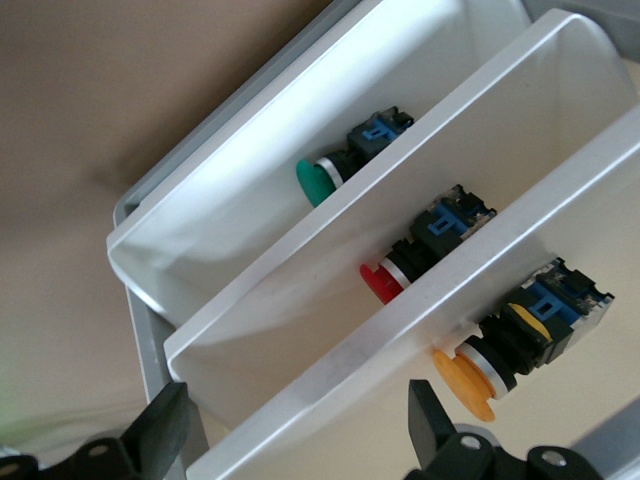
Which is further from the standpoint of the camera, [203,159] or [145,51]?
[145,51]

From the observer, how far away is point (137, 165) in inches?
11.38

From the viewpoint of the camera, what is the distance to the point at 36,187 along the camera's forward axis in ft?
0.877

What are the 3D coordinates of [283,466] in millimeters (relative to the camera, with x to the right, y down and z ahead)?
(-17, 96, 166)

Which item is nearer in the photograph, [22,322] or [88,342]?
[22,322]

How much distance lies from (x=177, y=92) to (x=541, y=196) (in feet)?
0.784

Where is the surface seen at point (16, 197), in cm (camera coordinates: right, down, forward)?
(-21.2, -3.2, 26.6)

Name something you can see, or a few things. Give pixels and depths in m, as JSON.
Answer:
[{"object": "red-capped button", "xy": [379, 283], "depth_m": 0.214}]

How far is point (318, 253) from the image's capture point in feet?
0.630

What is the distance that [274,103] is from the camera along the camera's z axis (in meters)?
0.204

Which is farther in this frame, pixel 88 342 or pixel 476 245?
pixel 88 342

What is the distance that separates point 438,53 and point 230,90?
5.76 inches

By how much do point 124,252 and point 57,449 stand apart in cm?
43.5

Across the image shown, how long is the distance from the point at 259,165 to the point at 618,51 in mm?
178

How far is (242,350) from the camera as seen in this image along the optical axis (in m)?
0.216

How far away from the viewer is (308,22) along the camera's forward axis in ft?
0.899

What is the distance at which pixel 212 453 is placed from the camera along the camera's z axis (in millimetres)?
146

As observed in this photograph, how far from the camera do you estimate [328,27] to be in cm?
26.0
